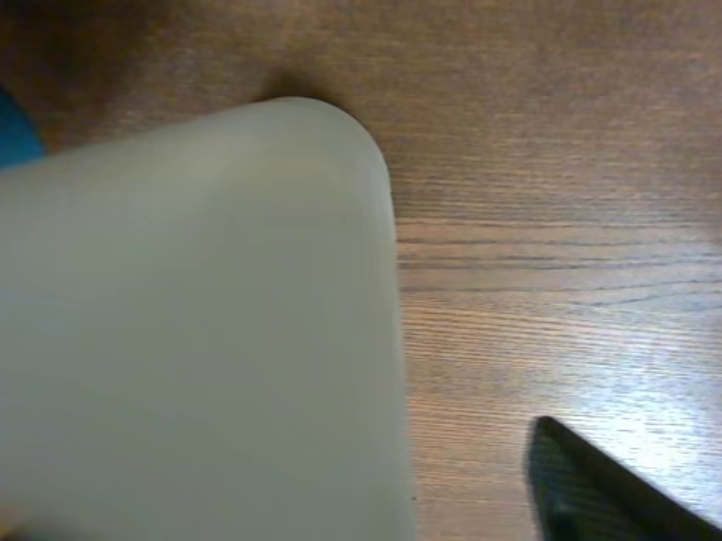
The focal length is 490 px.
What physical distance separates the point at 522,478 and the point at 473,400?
5.2 centimetres

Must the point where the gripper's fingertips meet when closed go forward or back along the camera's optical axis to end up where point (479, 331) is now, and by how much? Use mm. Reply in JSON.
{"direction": "forward", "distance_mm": 115}

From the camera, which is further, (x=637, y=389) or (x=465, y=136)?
(x=637, y=389)

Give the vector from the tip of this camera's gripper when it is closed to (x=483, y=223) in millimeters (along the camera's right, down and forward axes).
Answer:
(48, -53, 99)

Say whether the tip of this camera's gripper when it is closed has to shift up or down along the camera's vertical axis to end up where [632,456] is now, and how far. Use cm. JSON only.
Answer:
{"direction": "down", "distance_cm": 5.4}

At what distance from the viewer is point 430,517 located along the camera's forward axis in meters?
0.25

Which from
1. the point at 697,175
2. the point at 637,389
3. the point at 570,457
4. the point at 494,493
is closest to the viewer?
the point at 570,457

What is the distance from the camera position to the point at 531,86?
6.91 inches

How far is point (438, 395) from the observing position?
222 mm

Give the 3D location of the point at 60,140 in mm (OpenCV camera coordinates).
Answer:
(-119, -52, 195)

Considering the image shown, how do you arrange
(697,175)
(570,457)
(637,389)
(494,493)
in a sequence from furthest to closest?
(494,493), (637,389), (697,175), (570,457)

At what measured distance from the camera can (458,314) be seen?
0.21m

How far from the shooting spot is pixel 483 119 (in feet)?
0.59

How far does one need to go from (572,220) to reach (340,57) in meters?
0.11

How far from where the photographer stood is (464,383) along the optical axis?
8.64 inches

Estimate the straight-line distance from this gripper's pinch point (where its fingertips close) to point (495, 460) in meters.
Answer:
0.16

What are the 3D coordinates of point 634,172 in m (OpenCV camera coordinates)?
(0.104, -0.037, 0.183)

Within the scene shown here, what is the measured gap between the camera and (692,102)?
173mm

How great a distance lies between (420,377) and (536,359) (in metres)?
0.05

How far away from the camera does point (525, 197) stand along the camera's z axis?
0.19 meters

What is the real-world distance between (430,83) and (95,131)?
131mm

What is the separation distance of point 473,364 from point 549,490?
132 millimetres

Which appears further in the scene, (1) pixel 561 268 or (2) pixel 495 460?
(2) pixel 495 460

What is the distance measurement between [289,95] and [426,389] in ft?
0.45

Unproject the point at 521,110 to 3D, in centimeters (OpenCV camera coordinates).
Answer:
(5.9, -5.9, 17.9)

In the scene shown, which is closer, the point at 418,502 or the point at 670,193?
the point at 670,193

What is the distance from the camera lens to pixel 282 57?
17.8 cm
